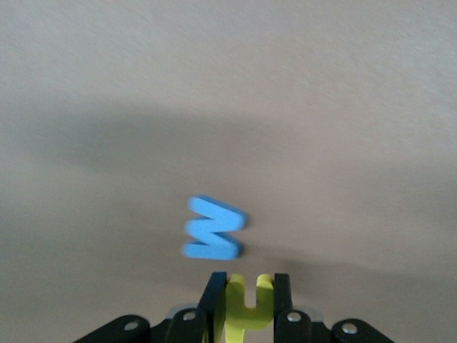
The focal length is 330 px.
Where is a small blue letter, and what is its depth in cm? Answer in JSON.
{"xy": [212, 244], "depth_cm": 19.2}
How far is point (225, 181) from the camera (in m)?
0.188
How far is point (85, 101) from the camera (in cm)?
18.5
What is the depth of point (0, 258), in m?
0.217
